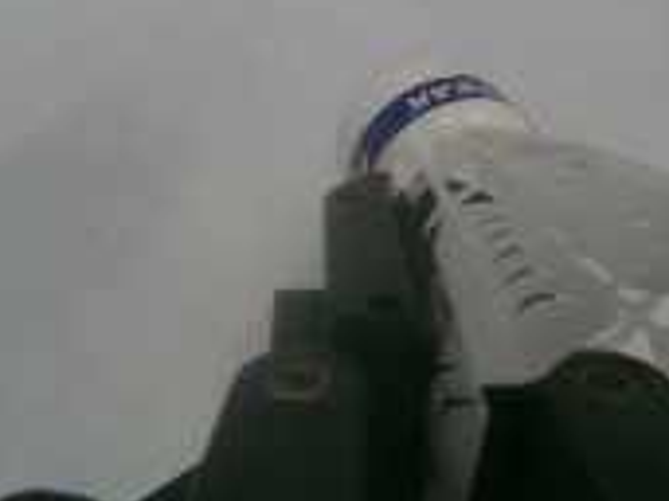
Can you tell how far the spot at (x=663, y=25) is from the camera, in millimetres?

235 millimetres

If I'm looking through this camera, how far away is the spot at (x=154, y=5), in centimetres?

18.3 centimetres

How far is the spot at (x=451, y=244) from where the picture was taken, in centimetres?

9.8 centimetres

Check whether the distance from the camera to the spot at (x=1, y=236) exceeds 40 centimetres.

No

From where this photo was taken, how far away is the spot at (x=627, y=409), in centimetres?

7.1 centimetres

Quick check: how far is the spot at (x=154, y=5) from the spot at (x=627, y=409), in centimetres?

14.5 centimetres

